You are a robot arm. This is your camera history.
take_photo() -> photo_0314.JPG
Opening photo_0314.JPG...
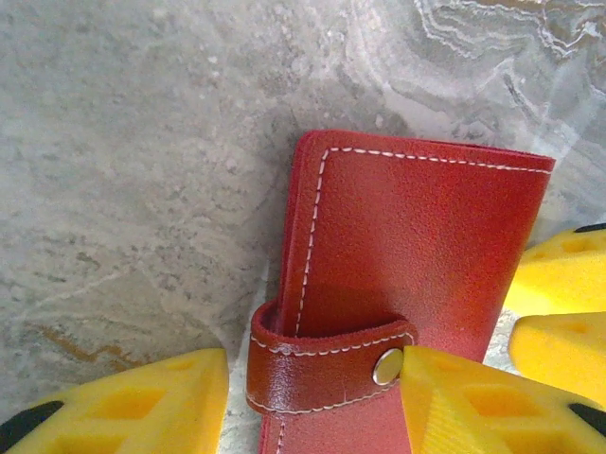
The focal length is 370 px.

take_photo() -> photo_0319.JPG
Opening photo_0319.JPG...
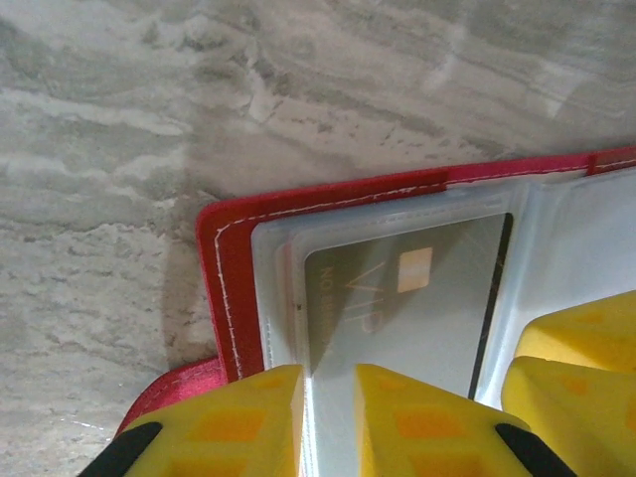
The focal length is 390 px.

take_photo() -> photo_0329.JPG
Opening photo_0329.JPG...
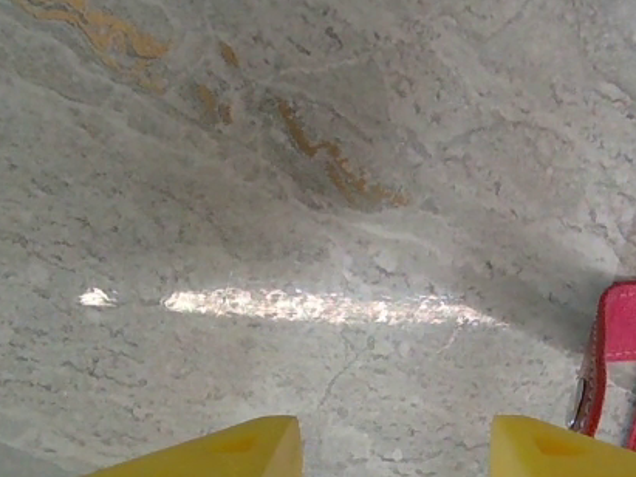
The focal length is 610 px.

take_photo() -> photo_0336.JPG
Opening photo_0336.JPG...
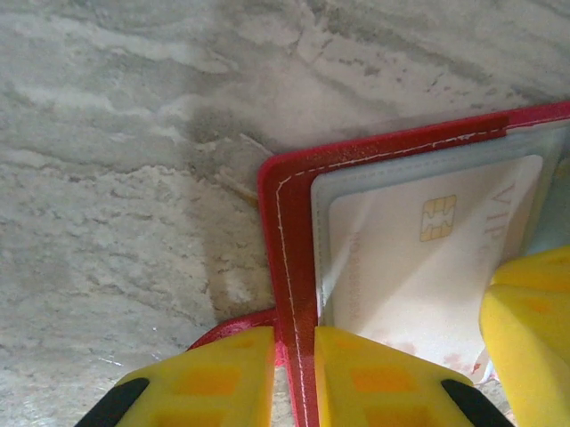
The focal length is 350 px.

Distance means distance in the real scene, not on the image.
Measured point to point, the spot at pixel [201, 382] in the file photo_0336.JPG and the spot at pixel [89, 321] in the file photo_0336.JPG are thirty millimetres apart.
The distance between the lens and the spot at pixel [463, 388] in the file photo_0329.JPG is one hundred forty-four millimetres.
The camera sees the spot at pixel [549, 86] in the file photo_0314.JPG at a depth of one hundred fifteen millimetres.
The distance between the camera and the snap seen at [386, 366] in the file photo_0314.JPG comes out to eighty-nine millimetres.
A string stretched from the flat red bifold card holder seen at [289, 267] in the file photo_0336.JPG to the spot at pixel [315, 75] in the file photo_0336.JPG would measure forty-one millimetres.
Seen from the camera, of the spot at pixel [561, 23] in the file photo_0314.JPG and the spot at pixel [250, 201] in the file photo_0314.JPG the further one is the spot at pixel [561, 23] in the file photo_0314.JPG.
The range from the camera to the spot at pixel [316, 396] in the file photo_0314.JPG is eighty-three millimetres.
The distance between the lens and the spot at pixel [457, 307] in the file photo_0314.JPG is one hundred three millimetres.
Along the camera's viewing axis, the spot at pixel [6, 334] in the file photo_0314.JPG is sixty-seven millimetres out.
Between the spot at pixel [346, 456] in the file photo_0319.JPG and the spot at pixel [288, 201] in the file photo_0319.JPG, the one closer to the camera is the spot at pixel [288, 201] in the file photo_0319.JPG.
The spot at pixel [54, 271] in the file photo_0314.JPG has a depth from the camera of sixty-seven millimetres.
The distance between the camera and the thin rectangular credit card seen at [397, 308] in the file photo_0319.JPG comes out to ninety-eight millimetres.
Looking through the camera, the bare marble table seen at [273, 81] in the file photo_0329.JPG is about one hundred fifteen millimetres away.
